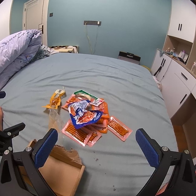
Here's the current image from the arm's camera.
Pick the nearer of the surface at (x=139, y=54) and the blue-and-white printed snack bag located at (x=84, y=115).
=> The blue-and-white printed snack bag located at (x=84, y=115)
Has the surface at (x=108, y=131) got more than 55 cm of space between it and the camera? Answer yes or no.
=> No
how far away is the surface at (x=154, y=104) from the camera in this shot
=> 22.1 in
